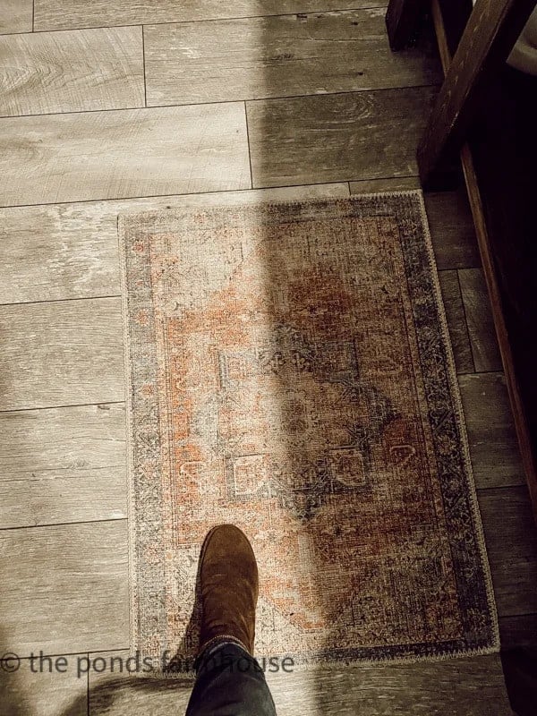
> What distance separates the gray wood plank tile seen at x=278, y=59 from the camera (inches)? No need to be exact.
Looks like 61 in.
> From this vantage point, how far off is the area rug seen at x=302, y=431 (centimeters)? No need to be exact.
Around 140 cm.
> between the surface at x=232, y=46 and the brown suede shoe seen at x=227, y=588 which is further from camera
I'd go with the surface at x=232, y=46.
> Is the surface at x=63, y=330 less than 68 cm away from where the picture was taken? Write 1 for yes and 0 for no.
0
